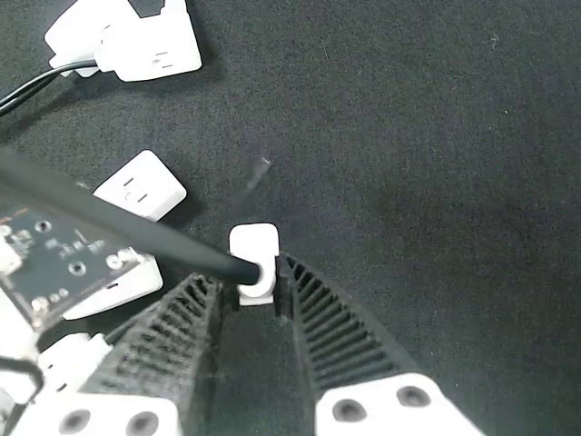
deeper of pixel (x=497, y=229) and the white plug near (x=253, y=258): Pixel (x=497, y=229)
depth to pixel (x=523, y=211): 22.6 cm
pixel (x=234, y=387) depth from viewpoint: 21.5 cm
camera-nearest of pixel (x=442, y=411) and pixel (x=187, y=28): Pixel (x=442, y=411)
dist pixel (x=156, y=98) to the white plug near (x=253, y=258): 15.9 cm
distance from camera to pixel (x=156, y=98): 24.5 cm
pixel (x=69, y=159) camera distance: 24.1 cm
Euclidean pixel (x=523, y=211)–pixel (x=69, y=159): 25.7 cm
